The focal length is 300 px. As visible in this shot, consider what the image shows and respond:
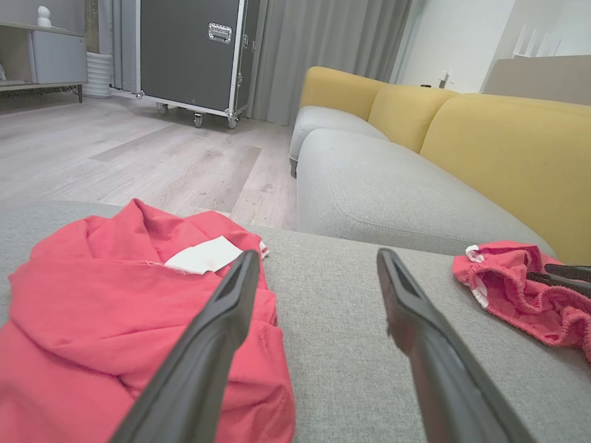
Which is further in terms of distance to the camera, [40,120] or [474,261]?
[40,120]

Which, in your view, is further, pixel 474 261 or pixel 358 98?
pixel 358 98

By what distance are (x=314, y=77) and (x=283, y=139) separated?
22.75 inches

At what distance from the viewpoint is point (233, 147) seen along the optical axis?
2.12m

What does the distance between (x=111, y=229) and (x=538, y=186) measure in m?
0.98

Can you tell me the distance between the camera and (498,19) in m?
1.56

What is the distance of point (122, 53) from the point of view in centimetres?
308.6

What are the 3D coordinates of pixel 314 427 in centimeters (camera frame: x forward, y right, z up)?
(16.0, 1.1, -11.5)

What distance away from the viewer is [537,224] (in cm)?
75.0

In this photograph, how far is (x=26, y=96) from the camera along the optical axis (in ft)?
7.45

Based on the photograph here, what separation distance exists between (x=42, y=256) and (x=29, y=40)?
2.41 m

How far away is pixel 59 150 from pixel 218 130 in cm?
121.3

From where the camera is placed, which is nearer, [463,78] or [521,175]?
[521,175]

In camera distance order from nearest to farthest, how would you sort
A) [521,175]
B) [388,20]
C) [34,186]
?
[521,175] < [34,186] < [388,20]

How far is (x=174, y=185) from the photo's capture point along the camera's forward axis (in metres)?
1.37

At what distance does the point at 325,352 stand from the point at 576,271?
0.999 ft

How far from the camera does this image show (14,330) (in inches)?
6.49

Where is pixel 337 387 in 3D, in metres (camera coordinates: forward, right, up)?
(0.184, 0.027, -0.106)

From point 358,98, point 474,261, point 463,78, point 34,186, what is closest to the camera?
point 474,261

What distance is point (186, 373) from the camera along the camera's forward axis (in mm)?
65

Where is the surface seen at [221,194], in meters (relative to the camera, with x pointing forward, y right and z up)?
(1.383, -0.326, 0.118)

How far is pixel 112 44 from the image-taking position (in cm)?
304.6

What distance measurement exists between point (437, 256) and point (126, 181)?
1298mm
